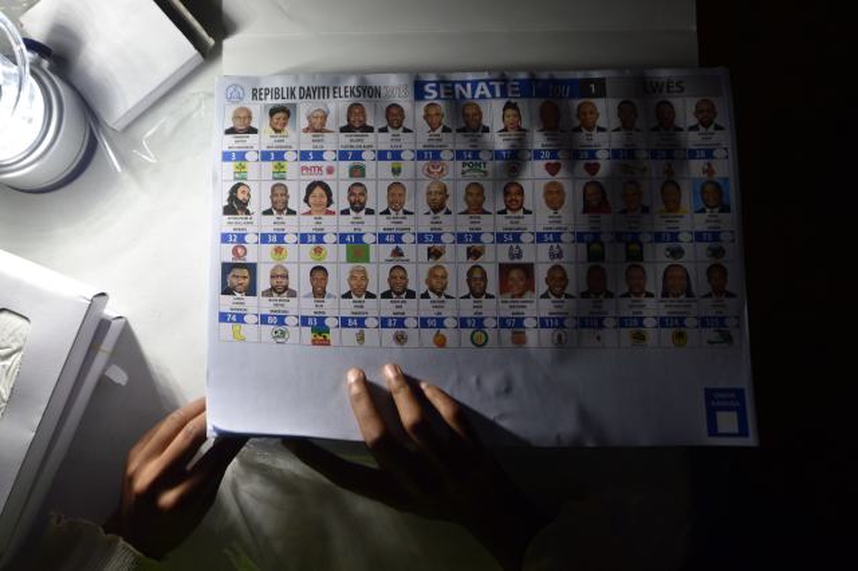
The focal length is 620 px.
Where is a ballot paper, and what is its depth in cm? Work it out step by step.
Position in the image: (481, 254)
Opposite edges: (212, 233), (743, 270)
Size in pixels = sqrt((743 - 212)^2 + (270 - 233)^2) = 532 px
Real size: about 39.5 cm
Distance = focal length * real size / size in pixels = 620 * 39.5 / 532 = 46.0 cm
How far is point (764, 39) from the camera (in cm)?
51.9
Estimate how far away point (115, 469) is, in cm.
47.6
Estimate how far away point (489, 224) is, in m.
0.460
